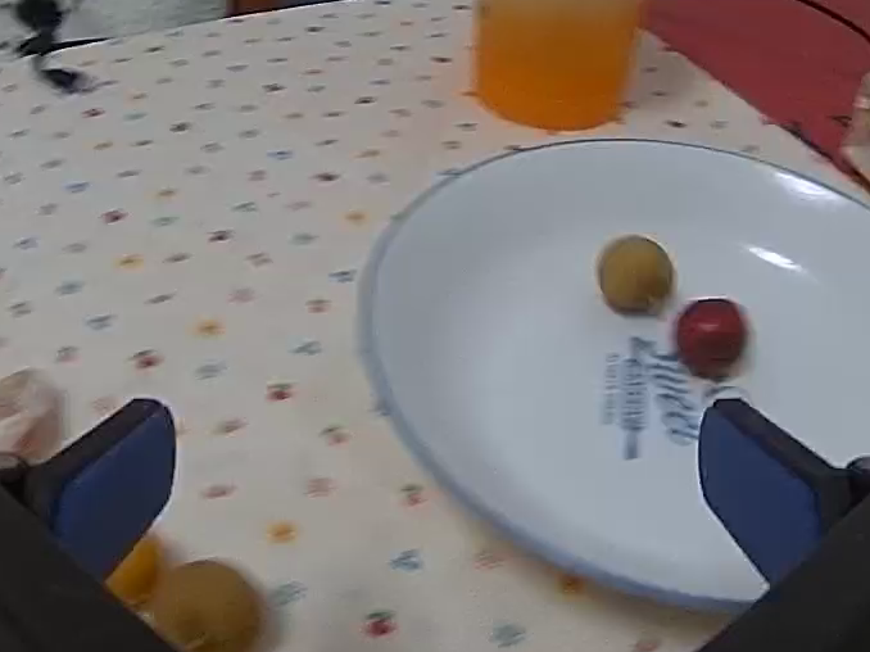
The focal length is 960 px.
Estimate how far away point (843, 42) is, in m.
0.574
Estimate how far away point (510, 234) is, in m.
0.329
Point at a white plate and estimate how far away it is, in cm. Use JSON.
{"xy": [504, 368], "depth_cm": 29.6}
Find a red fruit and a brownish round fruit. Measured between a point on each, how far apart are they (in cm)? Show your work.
Red fruit: at (711, 334), depth ≈ 29.0 cm
Brownish round fruit: at (205, 611), depth ≈ 19.9 cm
Offset in the image plane ≈ 14.7 cm
Depth offset = 29.0 − 19.9 = 9.1 cm
Straight-line distance = √(offset in the image plane² + depth offset²) = √(14.7² + 9.1²) = 17.3 cm
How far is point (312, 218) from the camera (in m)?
0.368
